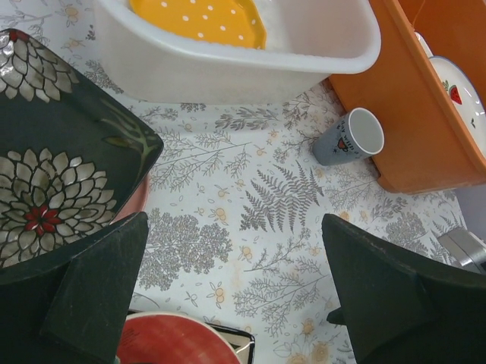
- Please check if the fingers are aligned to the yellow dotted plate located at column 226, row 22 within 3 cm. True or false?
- false
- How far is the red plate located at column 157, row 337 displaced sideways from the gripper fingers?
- left 7.5 cm
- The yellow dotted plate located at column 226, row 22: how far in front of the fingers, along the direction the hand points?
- 38.3 cm
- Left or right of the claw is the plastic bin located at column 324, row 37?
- right
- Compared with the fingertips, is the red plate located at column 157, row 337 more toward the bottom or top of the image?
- bottom
